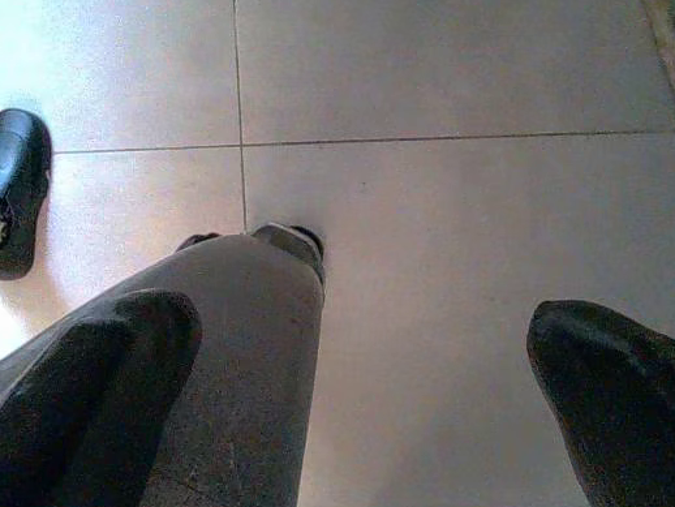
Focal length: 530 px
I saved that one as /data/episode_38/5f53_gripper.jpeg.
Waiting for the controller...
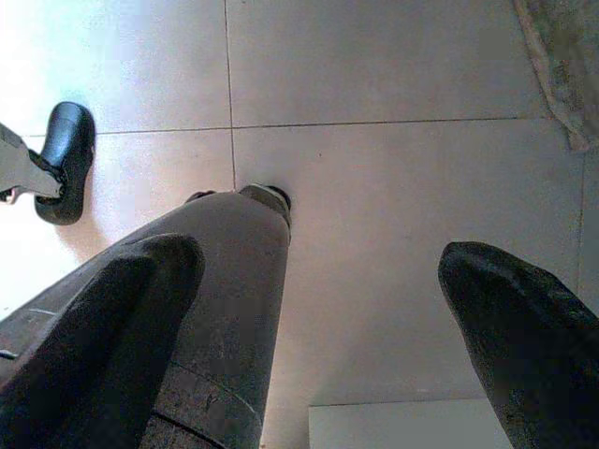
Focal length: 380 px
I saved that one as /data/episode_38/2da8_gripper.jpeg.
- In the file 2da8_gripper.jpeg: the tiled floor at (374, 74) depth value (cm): 57.4
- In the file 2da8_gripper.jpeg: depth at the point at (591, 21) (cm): 57.3
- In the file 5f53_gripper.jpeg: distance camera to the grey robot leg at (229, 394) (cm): 11.7
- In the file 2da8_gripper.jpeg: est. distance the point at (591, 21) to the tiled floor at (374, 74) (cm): 33.9
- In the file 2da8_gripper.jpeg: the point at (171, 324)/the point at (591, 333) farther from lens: point at (171, 324)
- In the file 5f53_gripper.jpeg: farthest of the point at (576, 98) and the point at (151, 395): point at (576, 98)
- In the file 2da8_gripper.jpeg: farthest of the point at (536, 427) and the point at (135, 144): point at (135, 144)
